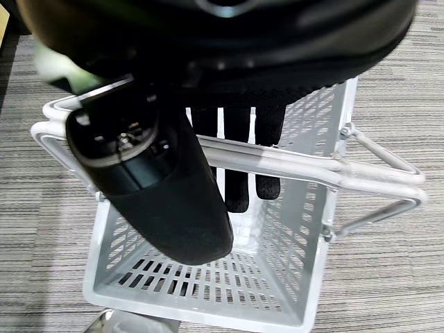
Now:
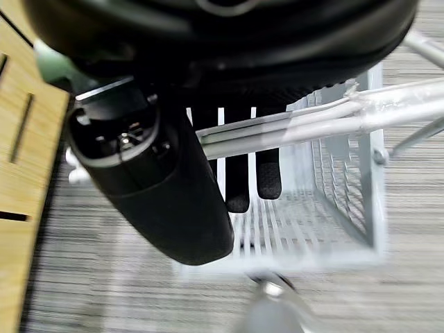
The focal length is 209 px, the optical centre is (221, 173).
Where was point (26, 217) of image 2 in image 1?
out of view
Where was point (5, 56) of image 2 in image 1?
out of view
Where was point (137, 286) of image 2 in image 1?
[82, 259]
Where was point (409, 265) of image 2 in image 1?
[353, 219]
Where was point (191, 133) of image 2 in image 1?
on the gripper
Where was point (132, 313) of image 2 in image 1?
[78, 287]
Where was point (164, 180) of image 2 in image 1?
on the gripper
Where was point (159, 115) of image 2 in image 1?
on the gripper
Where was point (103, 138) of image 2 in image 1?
on the gripper
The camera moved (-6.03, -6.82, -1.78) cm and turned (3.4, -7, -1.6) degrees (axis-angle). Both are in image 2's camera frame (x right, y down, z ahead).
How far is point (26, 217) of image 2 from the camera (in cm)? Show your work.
In image 1: out of view, so can't triangulate
Depth by eye ≈ 51.8 cm
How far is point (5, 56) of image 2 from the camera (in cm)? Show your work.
In image 1: out of view, so can't triangulate
Depth by eye ≈ 46.1 cm
